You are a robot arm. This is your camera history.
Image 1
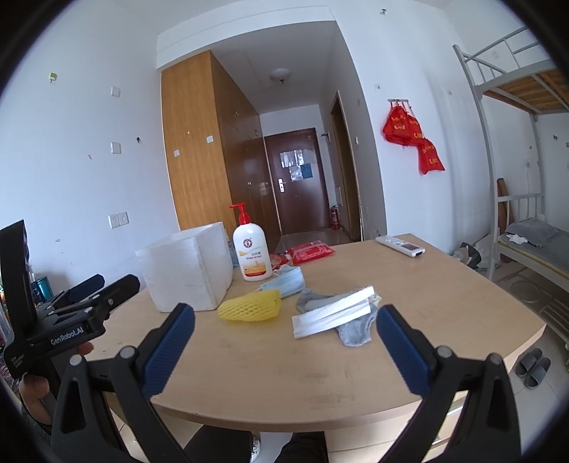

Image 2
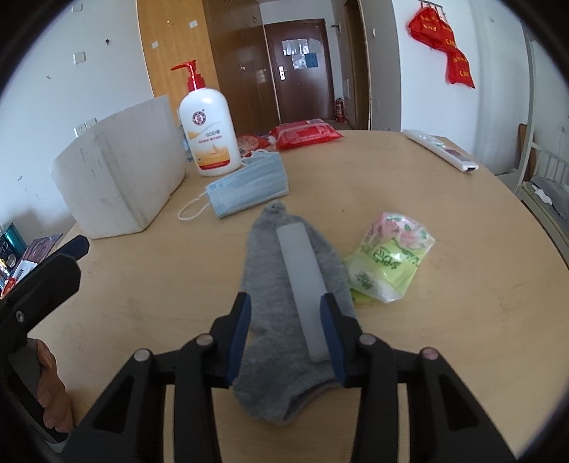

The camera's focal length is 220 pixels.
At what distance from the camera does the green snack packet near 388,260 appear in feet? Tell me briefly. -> About 0.4 ft from the camera.
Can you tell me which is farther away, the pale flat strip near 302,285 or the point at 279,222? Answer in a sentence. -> That would be the point at 279,222.
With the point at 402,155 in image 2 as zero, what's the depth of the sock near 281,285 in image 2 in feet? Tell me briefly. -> Approximately -0.5 ft.
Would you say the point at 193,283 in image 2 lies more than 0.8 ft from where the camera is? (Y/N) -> N
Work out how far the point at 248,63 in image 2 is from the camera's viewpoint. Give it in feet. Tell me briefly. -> Approximately 5.9 ft.
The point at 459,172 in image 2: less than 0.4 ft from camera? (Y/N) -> N
